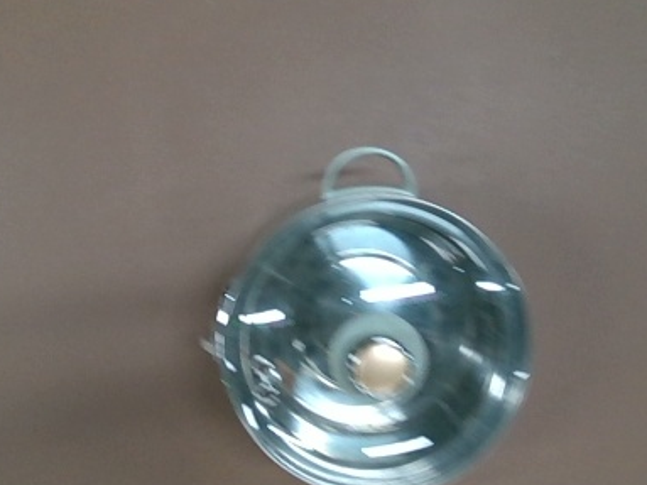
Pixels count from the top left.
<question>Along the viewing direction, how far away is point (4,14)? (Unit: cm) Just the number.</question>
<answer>63.5</answer>
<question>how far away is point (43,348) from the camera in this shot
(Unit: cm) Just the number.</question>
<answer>65.5</answer>
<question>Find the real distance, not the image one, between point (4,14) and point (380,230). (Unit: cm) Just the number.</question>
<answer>42.2</answer>
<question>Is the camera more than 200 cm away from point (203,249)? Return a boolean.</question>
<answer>False</answer>
